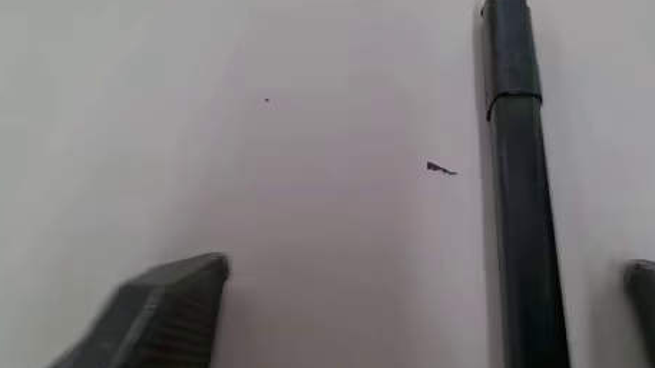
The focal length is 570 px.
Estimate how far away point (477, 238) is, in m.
0.112
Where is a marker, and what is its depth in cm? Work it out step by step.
Position in the image: (528, 320)
Edges: (500, 291), (560, 284)
Apparent span = sqrt((560 - 500)**2 + (291 - 284)**2) = 60 px
Real span ~ 1.0 cm
Depth = focal length * real span / apparent span = 570 * 1.0 / 60 = 9.5 cm
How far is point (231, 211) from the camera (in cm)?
11.8
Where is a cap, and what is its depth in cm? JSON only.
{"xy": [509, 40], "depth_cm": 12.3}
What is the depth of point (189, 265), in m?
0.093
